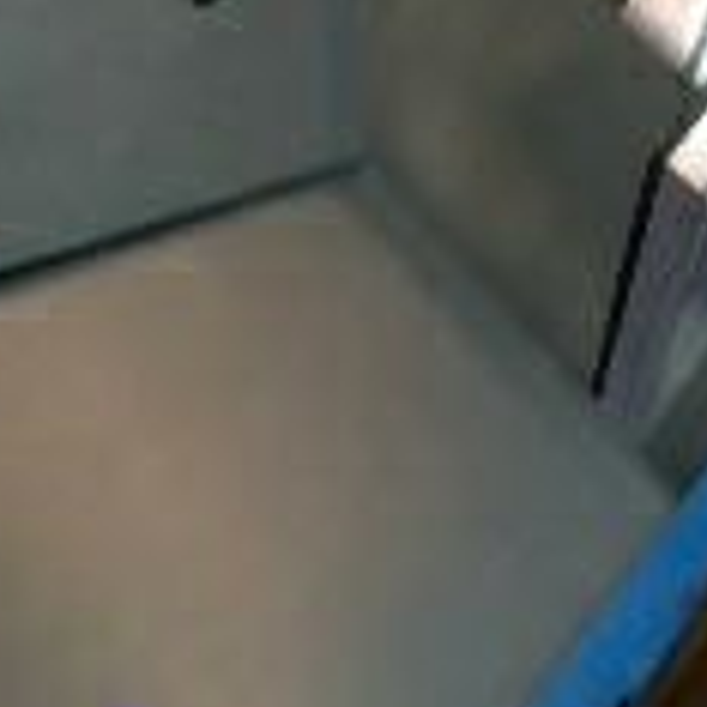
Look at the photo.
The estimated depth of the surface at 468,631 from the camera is 41.4 cm.
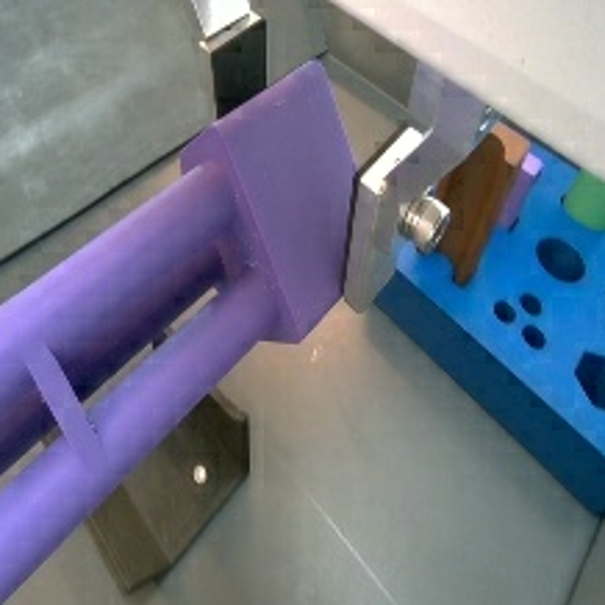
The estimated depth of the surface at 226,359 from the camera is 12.1 cm.
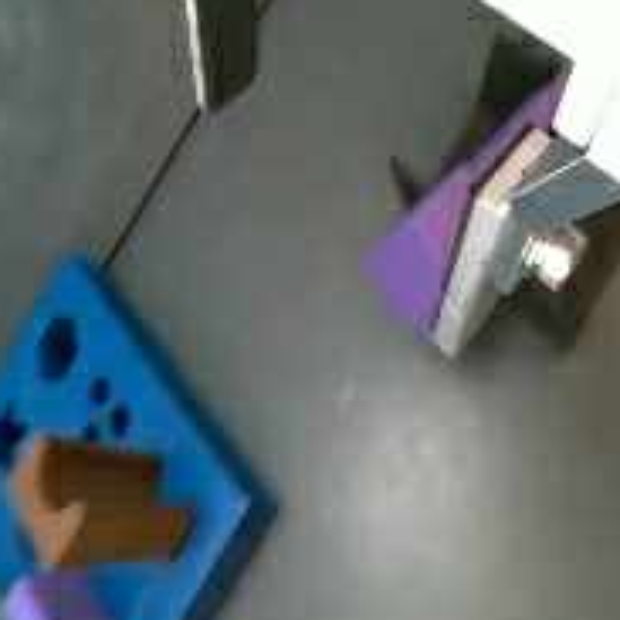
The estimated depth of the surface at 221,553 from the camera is 33.4 cm.
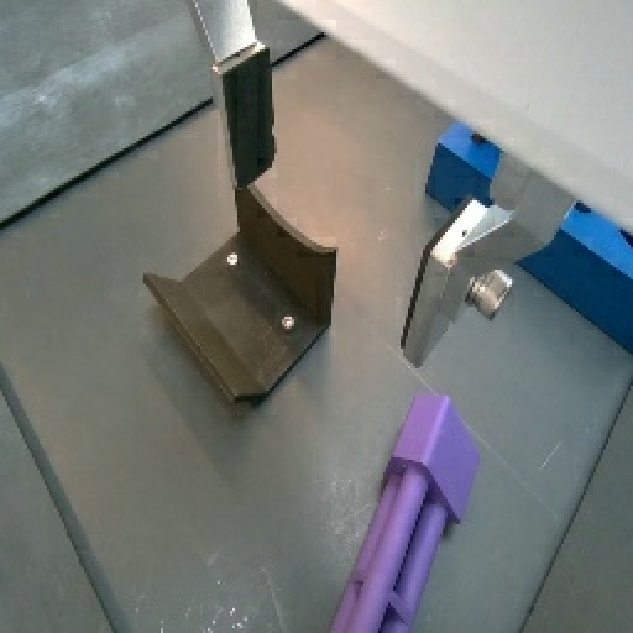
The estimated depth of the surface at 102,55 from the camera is 42.7 cm.
